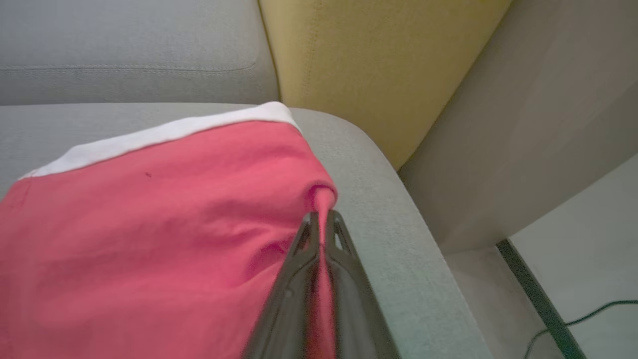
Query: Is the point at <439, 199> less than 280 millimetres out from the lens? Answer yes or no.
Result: No
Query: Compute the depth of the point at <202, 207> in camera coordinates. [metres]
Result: 0.168 metres
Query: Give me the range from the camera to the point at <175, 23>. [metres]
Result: 0.407 metres
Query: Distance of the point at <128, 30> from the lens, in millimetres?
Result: 364 millimetres
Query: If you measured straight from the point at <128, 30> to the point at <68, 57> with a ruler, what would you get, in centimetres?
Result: 9.5 centimetres
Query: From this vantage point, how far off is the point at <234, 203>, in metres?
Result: 0.170 metres
